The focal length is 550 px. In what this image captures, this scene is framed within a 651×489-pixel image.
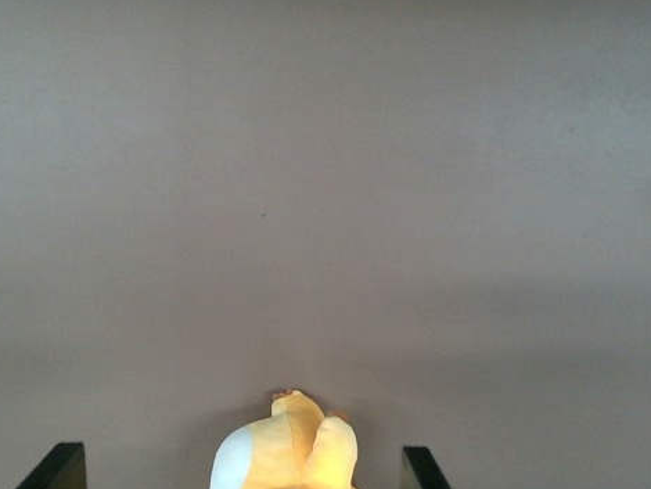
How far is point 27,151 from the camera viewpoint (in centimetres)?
49.9

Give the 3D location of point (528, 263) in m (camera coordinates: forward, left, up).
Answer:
(0.533, -0.190, -0.019)

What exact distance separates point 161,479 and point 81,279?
21.4 cm

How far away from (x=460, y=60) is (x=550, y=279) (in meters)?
0.221

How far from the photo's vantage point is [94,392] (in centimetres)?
52.3

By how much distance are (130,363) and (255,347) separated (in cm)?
12.3

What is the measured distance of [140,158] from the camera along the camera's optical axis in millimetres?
503

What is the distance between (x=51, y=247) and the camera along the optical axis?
50.8 cm

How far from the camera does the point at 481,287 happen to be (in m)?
0.532

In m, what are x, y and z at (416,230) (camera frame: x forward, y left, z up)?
(0.524, -0.085, 0.013)

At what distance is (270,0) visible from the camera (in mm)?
498

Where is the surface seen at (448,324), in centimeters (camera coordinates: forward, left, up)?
(53.4, -11.7, -7.7)

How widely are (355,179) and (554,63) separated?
0.679ft

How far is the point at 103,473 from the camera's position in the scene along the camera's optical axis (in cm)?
55.6

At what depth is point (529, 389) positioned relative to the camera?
0.547m

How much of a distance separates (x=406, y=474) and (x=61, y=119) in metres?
0.479

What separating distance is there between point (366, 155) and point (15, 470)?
19.67 inches

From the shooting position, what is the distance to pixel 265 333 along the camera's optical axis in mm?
525
